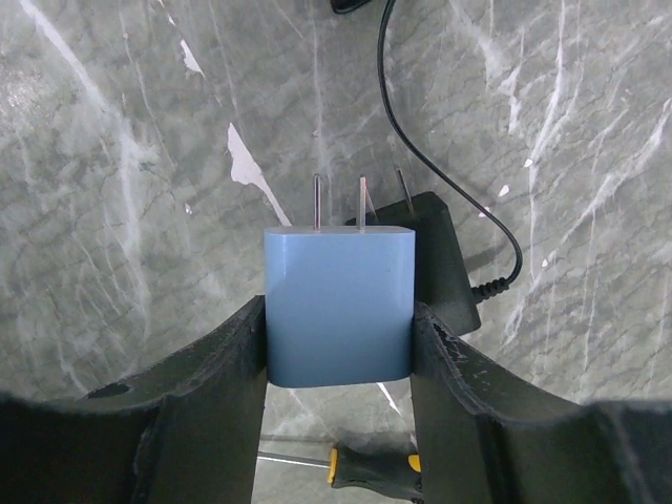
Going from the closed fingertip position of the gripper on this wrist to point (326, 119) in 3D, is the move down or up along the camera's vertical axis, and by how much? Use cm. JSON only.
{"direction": "up", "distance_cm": 6.4}

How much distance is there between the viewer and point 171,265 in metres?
0.175

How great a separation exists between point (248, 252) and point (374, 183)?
0.054 meters

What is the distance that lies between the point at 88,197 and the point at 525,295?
6.78 inches

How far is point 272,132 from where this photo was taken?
0.523ft

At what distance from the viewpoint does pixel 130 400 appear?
70 millimetres

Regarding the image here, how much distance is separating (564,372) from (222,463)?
6.61 inches

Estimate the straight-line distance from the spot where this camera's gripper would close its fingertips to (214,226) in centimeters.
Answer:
5.9

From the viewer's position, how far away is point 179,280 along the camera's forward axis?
0.178 m

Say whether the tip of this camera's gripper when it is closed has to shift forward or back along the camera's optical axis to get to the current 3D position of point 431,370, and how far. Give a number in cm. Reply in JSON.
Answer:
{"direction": "back", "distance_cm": 5.3}

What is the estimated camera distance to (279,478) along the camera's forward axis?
0.704 feet

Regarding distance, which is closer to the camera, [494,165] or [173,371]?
[173,371]

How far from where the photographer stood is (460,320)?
159 millimetres

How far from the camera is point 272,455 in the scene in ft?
0.683

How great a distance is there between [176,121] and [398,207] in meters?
0.081

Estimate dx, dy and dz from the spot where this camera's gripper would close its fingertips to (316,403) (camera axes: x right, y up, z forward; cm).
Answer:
(-1.1, -4.9, 5.1)

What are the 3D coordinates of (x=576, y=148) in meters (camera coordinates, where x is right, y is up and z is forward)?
(0.091, 0.039, 0.164)

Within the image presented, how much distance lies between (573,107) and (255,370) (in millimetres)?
142

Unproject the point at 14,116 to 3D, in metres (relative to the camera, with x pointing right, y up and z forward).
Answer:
(-0.106, 0.045, 0.155)

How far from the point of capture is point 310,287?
11.9cm

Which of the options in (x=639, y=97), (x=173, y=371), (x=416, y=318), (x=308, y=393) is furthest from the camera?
(x=308, y=393)

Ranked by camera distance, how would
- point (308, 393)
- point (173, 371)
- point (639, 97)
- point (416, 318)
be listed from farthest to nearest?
1. point (308, 393)
2. point (639, 97)
3. point (416, 318)
4. point (173, 371)

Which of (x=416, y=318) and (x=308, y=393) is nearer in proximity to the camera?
(x=416, y=318)

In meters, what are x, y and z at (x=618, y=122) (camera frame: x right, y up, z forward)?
(0.105, 0.048, 0.162)

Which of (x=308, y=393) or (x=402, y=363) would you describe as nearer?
(x=402, y=363)

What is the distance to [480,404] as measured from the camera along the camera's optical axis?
2.62 inches
